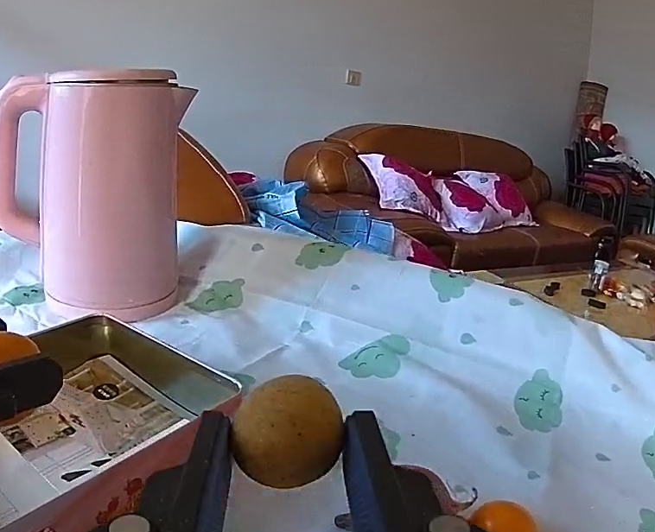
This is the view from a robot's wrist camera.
ok so the spot at pixel 470,195 and the spot at pixel 651,148, which one is further away from the camera in this shot

The spot at pixel 651,148.

Camera distance of the spot at pixel 264,196, in centimeters?

157 centimetres.

What's the 3D distance the spot at pixel 71,499 to the spot at pixel 470,195, in centimeters?

284 centimetres.

